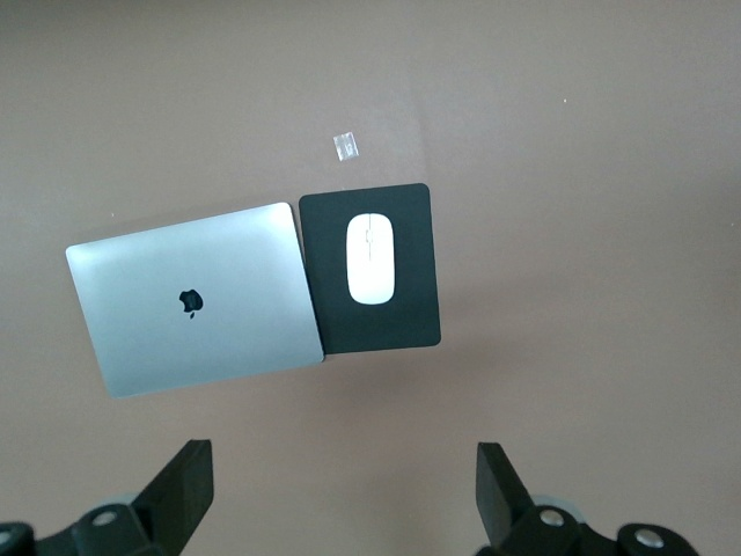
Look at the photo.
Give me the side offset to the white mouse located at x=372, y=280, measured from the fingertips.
right 0.007m
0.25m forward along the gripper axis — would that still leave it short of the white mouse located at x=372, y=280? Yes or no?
yes
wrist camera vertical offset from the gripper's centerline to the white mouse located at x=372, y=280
up 0.030m
